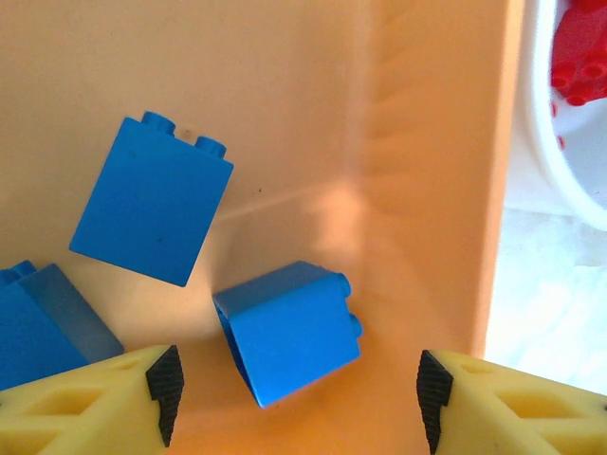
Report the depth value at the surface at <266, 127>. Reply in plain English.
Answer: The z-distance from the camera to the surface at <266, 127> is 5.6 inches.
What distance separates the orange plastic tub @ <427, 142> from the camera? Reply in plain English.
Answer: From where the picture was taken, the orange plastic tub @ <427, 142> is about 5.2 inches away.
